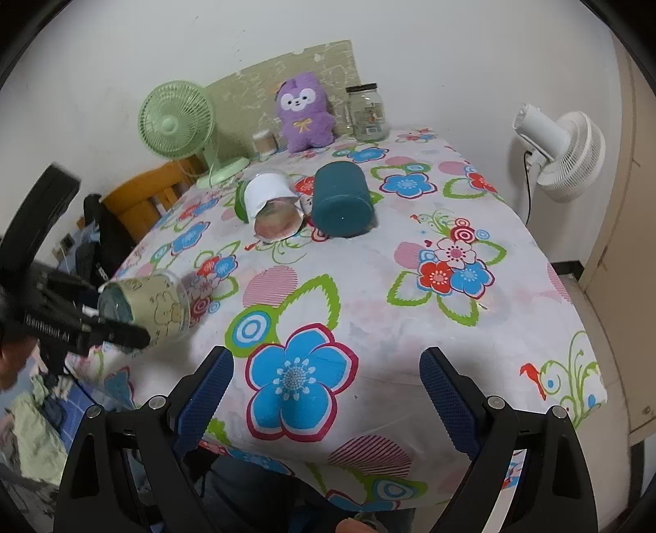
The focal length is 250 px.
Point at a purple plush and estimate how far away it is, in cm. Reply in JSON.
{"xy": [301, 101], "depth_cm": 50.6}
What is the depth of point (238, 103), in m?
0.576
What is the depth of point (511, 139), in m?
0.535
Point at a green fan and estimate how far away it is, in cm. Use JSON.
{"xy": [176, 115], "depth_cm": 42.3}
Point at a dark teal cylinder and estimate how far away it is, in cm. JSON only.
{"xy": [342, 208], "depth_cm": 24.1}
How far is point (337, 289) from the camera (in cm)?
22.1
